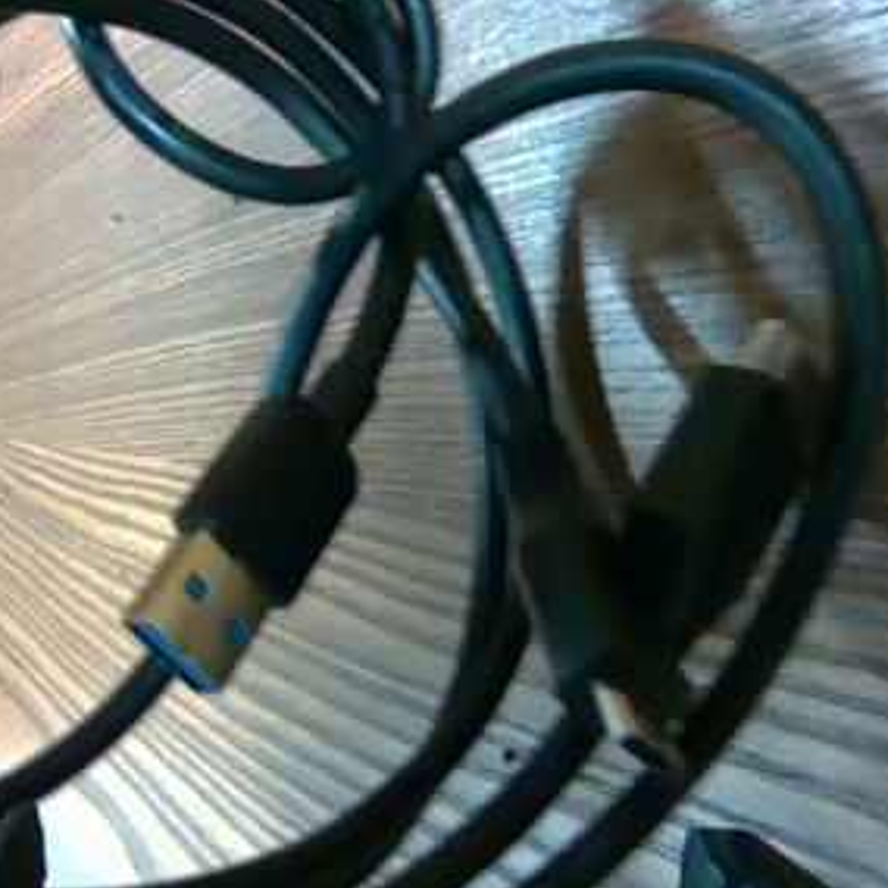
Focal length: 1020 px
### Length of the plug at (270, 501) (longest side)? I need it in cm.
About 3.6 cm

